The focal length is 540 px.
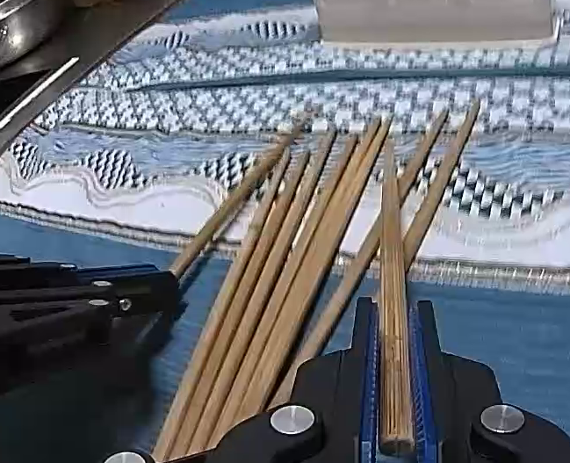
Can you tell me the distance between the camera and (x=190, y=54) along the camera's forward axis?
50.3cm

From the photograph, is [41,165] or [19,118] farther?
[19,118]

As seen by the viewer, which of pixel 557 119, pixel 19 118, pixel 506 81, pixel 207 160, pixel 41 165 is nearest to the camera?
pixel 557 119

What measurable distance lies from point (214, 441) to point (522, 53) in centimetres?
31.3

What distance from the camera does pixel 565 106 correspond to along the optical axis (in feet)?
0.914

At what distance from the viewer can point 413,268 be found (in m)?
0.240

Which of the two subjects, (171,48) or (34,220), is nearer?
(34,220)

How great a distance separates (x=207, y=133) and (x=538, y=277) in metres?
0.260

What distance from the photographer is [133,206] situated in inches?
13.75

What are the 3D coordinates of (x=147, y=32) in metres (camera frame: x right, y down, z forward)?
(-0.177, -0.237, 0.621)

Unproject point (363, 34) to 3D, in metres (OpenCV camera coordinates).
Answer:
(0.059, -0.155, 0.404)

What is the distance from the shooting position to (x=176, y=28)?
1.990 ft

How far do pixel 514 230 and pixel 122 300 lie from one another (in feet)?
0.581

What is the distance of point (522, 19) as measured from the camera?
0.333 metres

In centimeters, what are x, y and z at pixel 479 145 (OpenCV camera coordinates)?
(10.7, -4.7, 28.4)

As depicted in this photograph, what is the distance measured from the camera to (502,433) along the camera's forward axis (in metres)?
0.075

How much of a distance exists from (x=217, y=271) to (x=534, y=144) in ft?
0.600

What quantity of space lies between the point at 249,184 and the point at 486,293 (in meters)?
0.156

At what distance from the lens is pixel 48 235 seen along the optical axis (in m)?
0.362

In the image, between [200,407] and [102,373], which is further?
[102,373]

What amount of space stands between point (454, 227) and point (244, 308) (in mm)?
106

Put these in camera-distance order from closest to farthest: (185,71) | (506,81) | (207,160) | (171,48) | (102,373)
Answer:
(102,373)
(506,81)
(207,160)
(185,71)
(171,48)

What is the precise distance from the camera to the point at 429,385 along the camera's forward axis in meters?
0.093
